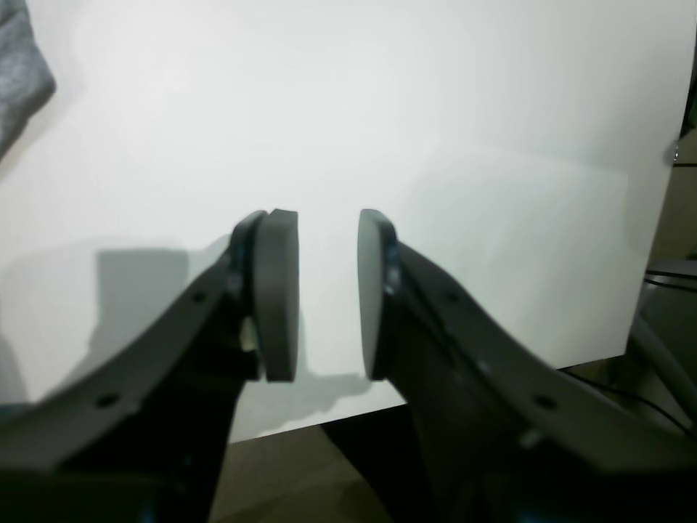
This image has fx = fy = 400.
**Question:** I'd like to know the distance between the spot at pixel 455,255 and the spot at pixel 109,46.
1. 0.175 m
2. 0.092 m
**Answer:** 1. 0.175 m

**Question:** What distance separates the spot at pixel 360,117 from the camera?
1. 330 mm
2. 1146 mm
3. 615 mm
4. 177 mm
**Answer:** 4. 177 mm

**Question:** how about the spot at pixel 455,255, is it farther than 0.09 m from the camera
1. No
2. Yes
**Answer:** 2. Yes

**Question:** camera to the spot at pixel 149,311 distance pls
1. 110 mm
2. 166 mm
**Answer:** 2. 166 mm

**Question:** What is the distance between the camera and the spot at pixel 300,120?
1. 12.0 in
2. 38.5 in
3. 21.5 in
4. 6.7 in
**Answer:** 4. 6.7 in

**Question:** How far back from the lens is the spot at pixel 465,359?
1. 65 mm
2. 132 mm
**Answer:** 1. 65 mm

